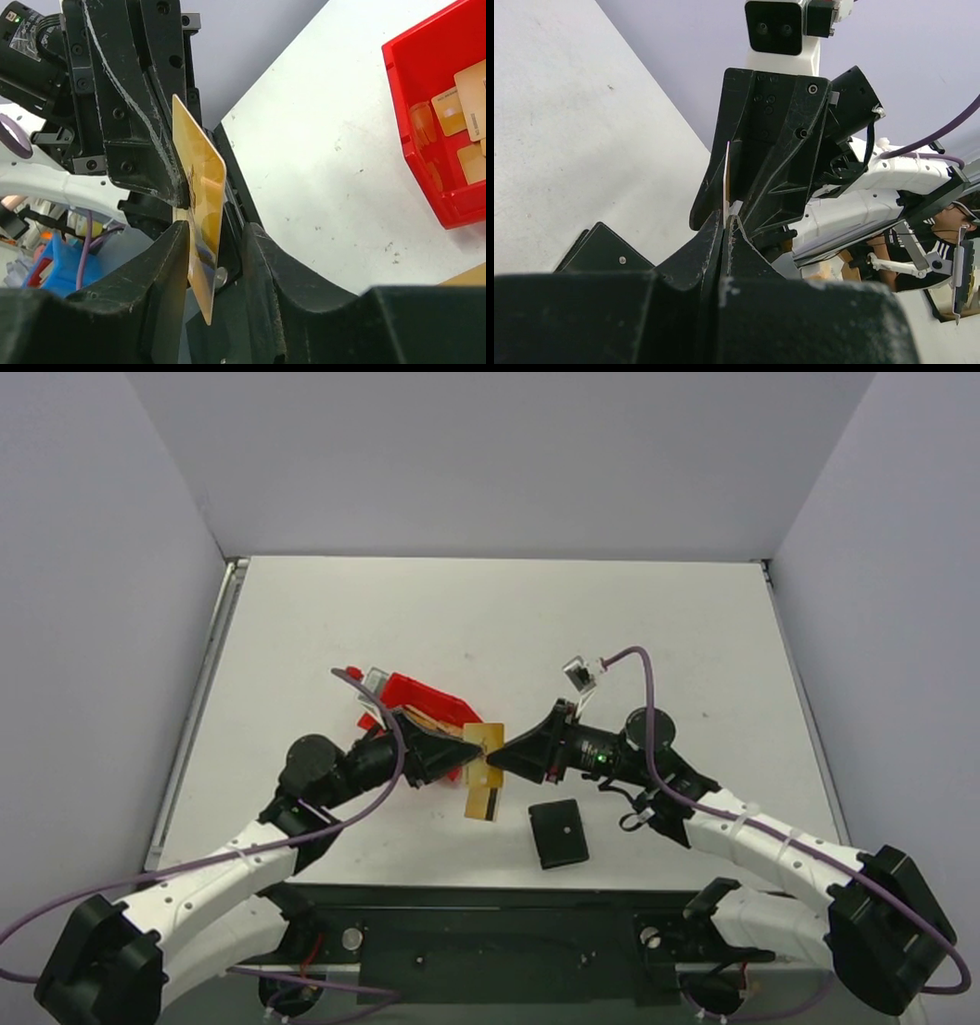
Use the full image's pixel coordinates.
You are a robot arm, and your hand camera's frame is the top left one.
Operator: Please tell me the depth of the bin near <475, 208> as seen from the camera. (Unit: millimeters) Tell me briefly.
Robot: The bin near <475, 208> sits about 275 mm away.
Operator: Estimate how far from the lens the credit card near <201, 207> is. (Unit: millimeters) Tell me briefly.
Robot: The credit card near <201, 207> sits about 140 mm away.
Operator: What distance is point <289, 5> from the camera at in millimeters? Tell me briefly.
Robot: 670 mm.
